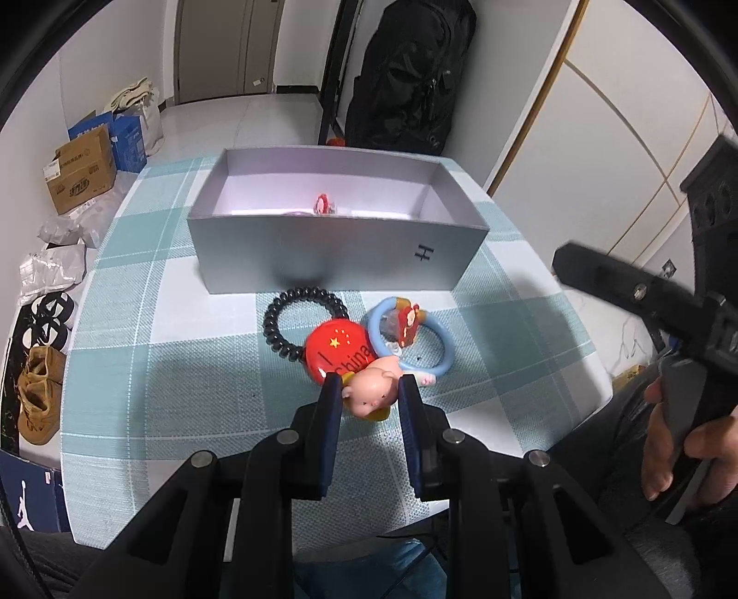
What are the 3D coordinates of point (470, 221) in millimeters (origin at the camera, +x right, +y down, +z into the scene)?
(72, -65, 183)

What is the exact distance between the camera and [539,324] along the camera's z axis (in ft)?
0.707

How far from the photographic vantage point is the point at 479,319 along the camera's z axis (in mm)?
204

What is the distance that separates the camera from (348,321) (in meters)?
0.163

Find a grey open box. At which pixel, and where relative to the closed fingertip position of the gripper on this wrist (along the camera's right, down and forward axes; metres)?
(323,258), offset (-0.026, -0.067, 0.033)

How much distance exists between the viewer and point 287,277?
0.171 metres

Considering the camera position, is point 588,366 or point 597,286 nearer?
point 597,286

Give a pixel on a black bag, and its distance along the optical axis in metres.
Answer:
(411, 74), 0.353 metres

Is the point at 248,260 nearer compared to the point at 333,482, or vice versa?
the point at 333,482

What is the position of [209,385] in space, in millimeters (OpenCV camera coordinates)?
(-88, 39, 136)

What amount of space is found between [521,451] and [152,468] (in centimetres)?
21.6

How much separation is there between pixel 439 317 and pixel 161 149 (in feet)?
5.361

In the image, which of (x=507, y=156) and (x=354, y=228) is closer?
(x=354, y=228)

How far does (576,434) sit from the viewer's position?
0.506 feet

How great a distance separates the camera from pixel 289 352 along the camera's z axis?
154 millimetres

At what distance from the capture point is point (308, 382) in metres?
0.151

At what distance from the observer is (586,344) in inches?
8.49

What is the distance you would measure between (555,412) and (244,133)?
167.1 cm

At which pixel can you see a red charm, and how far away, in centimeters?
(408,321), 16.1 centimeters

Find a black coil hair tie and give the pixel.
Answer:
[295,323]

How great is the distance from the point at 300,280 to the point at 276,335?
1.57 inches
